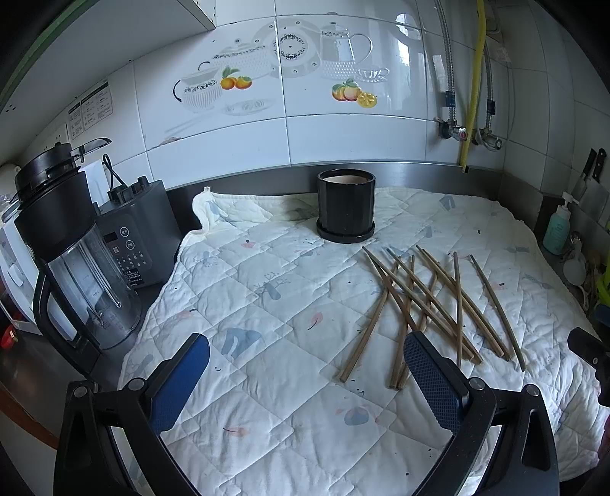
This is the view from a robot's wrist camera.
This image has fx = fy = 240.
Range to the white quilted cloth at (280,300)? 315 mm
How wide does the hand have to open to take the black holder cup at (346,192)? 99 mm
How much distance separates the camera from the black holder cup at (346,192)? 366 mm
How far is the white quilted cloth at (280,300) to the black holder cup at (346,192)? 201 mm
